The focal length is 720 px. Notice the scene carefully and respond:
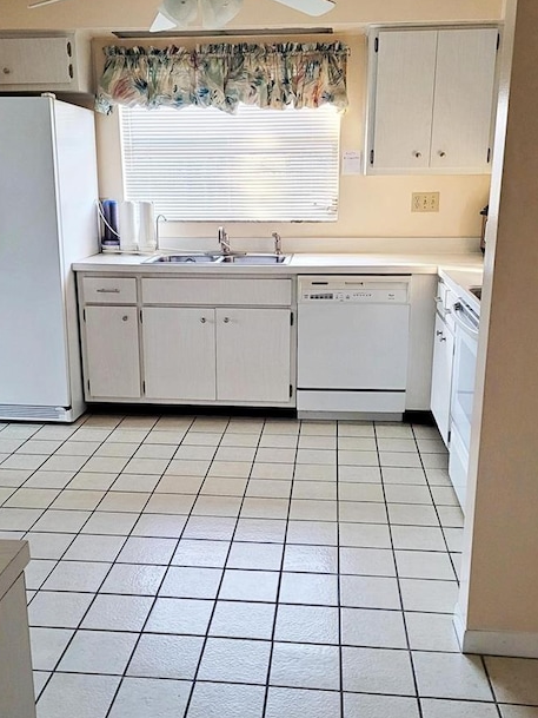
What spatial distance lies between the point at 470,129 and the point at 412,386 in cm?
143

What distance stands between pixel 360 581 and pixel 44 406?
7.49 feet

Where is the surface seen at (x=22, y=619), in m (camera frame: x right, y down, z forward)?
(-0.40, 0.43, 1.16)

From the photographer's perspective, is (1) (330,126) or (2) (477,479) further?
(1) (330,126)

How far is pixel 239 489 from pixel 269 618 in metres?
0.98

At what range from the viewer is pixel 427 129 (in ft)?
13.1

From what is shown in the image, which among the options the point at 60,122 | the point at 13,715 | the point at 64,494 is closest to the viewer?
the point at 13,715

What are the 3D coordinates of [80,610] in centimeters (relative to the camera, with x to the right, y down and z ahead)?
(-62, 82, 234)

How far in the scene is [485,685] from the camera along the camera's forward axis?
6.69 feet

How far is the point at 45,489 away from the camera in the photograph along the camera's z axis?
3250 millimetres

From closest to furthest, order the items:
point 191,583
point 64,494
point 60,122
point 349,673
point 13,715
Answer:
point 13,715
point 349,673
point 191,583
point 64,494
point 60,122

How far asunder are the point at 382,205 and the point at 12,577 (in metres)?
3.75

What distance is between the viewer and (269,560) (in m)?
2.67

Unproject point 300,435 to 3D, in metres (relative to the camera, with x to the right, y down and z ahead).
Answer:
(0.17, 0.42, 3.98)

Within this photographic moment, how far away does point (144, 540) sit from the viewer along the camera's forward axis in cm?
280

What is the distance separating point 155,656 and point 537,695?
1.07 meters

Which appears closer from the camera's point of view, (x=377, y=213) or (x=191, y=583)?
(x=191, y=583)

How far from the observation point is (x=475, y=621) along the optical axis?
2.17 metres

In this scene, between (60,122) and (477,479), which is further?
(60,122)

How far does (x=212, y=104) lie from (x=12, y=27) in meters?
1.17

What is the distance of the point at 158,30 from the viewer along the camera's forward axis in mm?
3152

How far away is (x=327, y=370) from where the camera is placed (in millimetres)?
4099

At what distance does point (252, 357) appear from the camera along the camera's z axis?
4114 mm
